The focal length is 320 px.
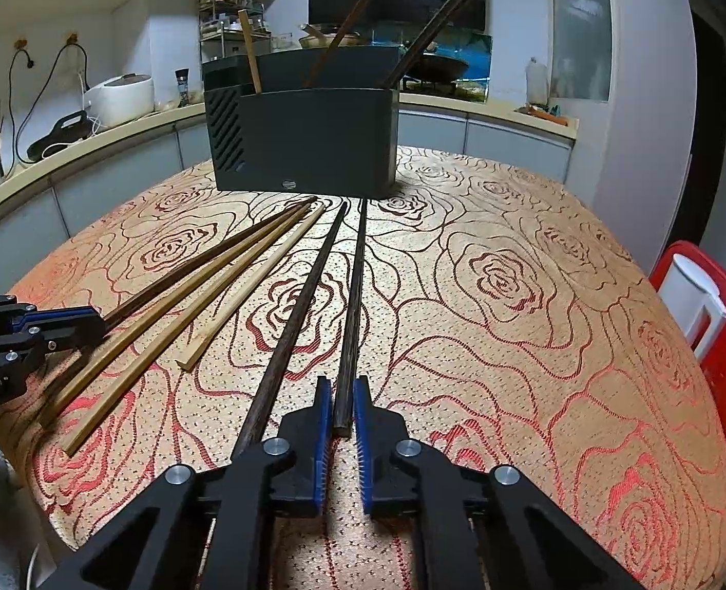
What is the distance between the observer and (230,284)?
0.189 m

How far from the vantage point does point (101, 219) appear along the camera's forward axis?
0.993ft

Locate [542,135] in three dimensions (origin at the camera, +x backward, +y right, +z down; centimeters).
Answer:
(-84.4, 61.3, -53.9)

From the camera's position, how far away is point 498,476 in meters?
0.065

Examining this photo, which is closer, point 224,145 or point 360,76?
point 360,76

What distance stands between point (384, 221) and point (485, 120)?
90.1cm

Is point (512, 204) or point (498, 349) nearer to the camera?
point (498, 349)

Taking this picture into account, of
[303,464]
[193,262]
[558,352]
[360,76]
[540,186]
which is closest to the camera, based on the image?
[303,464]

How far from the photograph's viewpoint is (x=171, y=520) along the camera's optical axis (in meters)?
0.045

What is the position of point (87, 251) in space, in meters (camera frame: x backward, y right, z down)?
(-0.231, -0.281, -0.050)

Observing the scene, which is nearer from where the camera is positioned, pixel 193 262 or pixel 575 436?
pixel 575 436

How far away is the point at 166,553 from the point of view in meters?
0.037

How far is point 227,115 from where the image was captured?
0.282 meters

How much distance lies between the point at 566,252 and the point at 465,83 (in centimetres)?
143.9

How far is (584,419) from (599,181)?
84.3 cm

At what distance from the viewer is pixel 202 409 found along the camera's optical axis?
0.118m

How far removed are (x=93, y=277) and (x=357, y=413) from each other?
0.249 meters

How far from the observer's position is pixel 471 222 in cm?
28.2

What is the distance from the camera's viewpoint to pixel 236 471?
0.064 meters

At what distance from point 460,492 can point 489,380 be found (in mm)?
86

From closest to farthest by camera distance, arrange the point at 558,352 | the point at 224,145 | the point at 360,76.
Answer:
1. the point at 558,352
2. the point at 360,76
3. the point at 224,145

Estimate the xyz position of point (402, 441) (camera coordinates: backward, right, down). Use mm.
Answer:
(-80, 11, 40)

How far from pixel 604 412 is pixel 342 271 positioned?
0.584 feet
